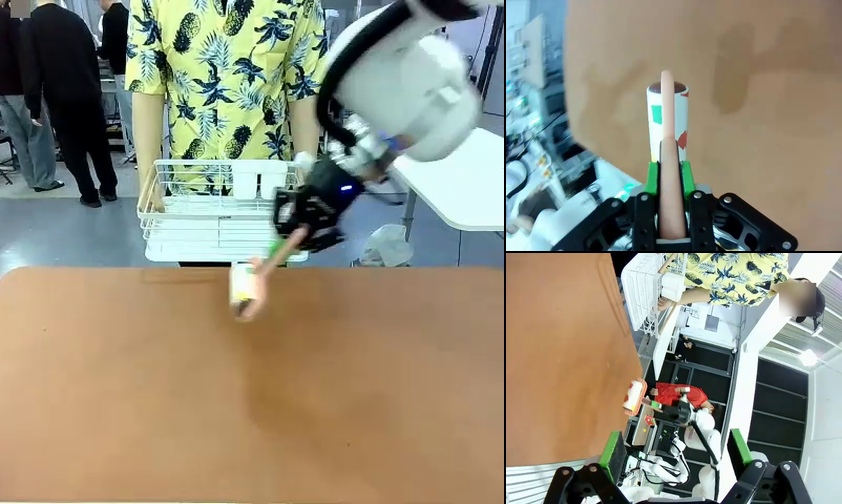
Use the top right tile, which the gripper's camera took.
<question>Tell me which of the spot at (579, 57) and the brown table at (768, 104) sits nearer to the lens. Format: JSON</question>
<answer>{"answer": "brown table at (768, 104)"}</answer>
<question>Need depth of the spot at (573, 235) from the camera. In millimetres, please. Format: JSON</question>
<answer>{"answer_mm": 80}</answer>
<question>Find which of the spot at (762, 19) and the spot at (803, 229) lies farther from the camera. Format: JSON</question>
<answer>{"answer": "spot at (803, 229)"}</answer>
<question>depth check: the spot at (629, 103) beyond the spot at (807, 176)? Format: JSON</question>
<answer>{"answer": true}</answer>
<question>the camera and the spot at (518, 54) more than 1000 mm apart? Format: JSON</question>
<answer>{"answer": true}</answer>
